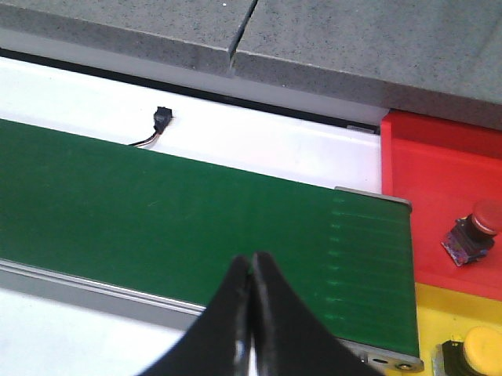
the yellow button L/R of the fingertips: right
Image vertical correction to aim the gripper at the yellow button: down
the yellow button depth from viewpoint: 30.4 cm
